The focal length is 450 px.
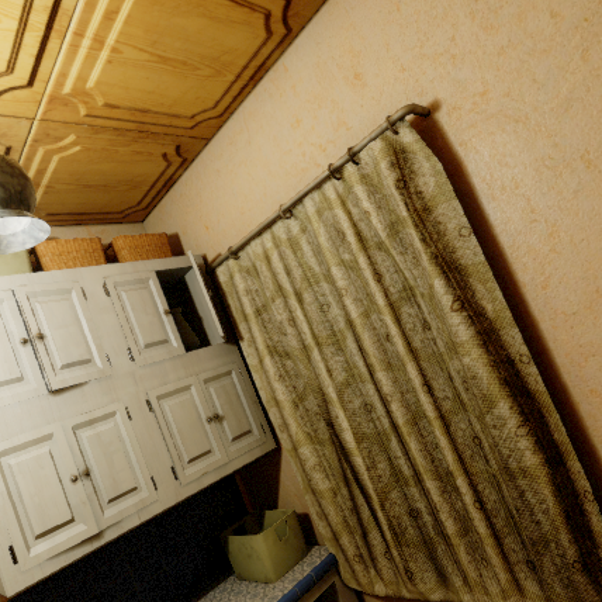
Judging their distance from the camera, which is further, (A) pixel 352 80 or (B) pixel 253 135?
(B) pixel 253 135

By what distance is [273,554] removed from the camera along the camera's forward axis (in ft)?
6.66

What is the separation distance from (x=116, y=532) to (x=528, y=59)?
2.11 m

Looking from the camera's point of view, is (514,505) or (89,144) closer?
(514,505)

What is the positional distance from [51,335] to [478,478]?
5.58 feet

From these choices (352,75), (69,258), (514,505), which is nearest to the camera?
(514,505)

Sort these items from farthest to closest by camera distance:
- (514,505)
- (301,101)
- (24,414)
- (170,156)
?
(170,156) > (301,101) > (24,414) > (514,505)

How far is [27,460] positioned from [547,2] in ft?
7.11

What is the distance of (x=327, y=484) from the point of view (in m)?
2.06

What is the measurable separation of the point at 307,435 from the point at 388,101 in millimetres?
1433

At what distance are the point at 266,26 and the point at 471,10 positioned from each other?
728 mm

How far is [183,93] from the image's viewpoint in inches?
75.5

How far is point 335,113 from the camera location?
1835 millimetres

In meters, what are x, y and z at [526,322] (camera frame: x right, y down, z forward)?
(0.72, 0.08, 1.49)

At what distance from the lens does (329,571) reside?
2.05m

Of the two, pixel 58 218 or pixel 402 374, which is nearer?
pixel 402 374

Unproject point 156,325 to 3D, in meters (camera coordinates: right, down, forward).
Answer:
(-0.69, 0.12, 2.10)

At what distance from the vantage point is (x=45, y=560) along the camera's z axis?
4.78ft

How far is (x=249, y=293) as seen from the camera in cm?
217

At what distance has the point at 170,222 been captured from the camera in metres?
2.67

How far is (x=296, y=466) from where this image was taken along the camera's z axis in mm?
2149

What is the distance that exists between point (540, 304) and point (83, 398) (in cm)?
170

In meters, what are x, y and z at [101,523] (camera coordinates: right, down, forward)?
(-0.76, 0.85, 1.60)
